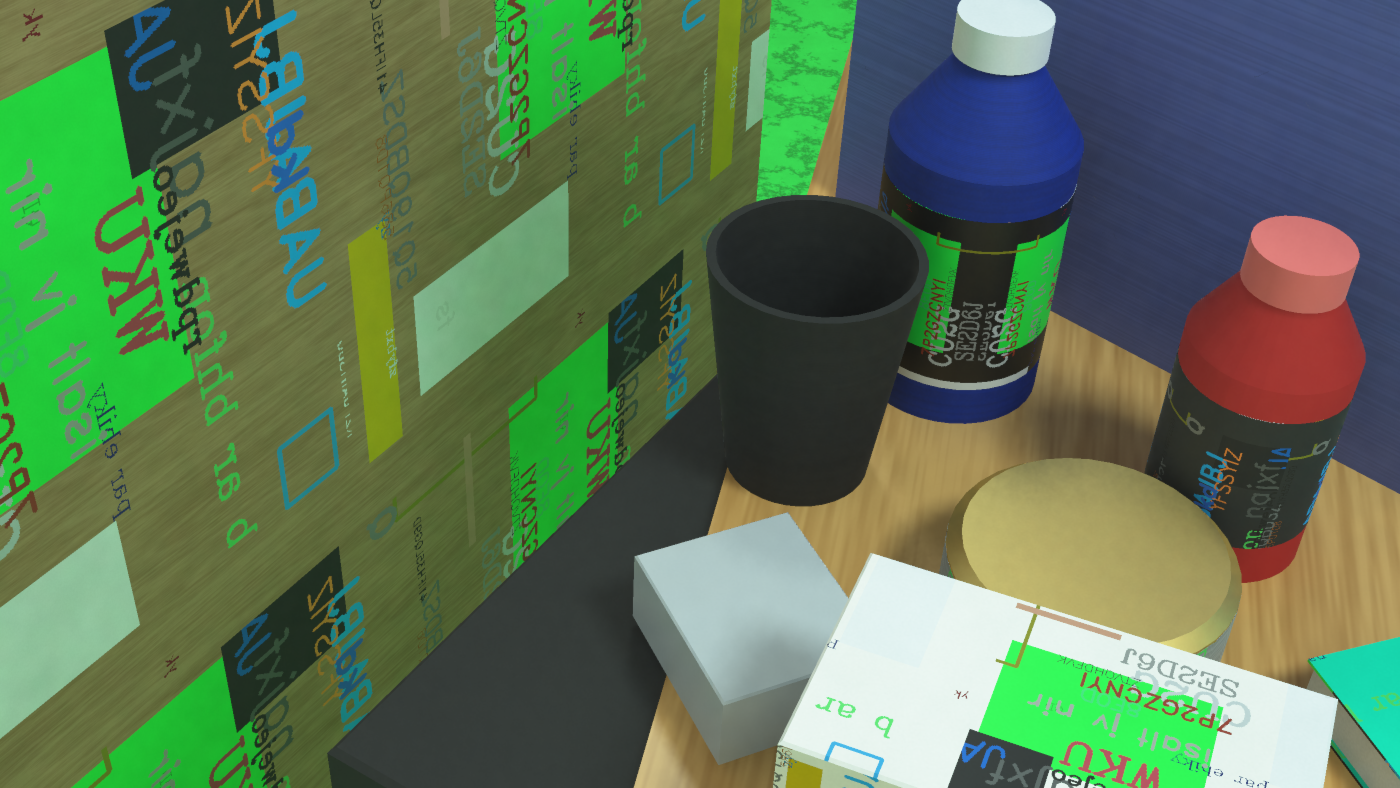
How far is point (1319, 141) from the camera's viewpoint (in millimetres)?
547

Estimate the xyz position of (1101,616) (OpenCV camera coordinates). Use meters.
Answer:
(0.111, 0.061, 0.486)

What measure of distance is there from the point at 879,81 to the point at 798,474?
183mm

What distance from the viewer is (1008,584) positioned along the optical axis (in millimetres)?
494

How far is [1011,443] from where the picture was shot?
59.5 cm

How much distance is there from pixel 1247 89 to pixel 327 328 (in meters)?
0.561

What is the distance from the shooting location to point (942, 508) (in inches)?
22.40

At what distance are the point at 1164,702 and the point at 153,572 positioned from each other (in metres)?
0.641

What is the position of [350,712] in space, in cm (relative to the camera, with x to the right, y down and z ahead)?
(-22.8, 20.7, 114.7)

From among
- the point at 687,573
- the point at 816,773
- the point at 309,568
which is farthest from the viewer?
the point at 309,568

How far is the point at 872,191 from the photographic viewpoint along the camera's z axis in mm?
692

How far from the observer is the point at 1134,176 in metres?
0.601

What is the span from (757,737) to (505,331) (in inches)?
26.77

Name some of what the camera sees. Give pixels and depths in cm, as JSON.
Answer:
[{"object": "bottle", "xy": [1264, 390], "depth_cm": 50.1}, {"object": "block", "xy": [738, 627], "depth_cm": 48.9}]

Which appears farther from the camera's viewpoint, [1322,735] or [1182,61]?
[1182,61]

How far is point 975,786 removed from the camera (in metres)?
0.388

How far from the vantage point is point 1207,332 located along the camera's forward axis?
1.682 feet

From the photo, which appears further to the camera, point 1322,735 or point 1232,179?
point 1232,179
